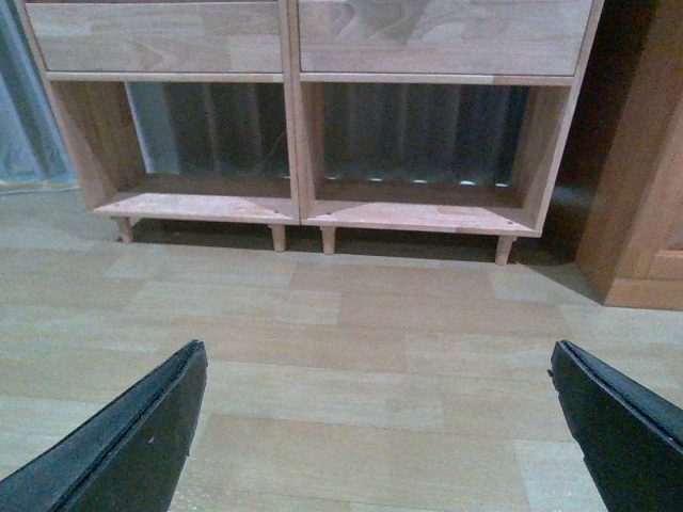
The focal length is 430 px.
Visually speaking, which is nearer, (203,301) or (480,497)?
(480,497)

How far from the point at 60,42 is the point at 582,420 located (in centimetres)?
117.6

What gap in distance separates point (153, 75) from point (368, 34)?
1.570 ft

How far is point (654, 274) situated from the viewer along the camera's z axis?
90.5cm

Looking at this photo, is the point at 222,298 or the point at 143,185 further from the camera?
the point at 143,185

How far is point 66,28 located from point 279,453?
38.16 inches

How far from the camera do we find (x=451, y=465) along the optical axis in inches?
25.87

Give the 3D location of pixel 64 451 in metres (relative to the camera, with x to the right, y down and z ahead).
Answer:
(-0.044, 0.031, 0.067)

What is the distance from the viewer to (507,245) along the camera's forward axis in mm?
1096

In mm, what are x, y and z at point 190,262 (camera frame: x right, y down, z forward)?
(-409, 6, 1150)

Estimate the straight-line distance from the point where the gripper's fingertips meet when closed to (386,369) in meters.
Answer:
0.756

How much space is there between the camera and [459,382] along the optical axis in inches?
31.38

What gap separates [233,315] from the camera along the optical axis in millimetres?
972

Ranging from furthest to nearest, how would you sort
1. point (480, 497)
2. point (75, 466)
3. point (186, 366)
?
point (480, 497) → point (186, 366) → point (75, 466)

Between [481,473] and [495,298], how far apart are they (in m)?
0.462

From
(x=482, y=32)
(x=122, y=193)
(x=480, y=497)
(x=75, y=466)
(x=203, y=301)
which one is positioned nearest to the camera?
(x=75, y=466)

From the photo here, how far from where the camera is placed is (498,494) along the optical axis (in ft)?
2.027

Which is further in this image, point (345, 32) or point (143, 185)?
point (143, 185)

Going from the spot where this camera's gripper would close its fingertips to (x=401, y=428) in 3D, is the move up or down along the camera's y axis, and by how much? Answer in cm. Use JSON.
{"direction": "down", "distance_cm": 26.0}

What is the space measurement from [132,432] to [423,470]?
0.670 m

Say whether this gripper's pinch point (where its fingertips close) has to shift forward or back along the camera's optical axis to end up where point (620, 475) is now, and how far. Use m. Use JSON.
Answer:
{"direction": "back", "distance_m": 0.020}

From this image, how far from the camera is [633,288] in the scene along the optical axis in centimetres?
92.6

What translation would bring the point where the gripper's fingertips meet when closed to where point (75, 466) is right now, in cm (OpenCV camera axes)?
(-4.8, 0.8, -3.8)

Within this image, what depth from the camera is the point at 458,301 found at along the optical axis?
3.302 feet

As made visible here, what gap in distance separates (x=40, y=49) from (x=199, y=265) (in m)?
0.594

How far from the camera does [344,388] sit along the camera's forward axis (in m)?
0.787

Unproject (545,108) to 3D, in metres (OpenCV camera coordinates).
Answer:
(0.470, -0.351, 0.970)
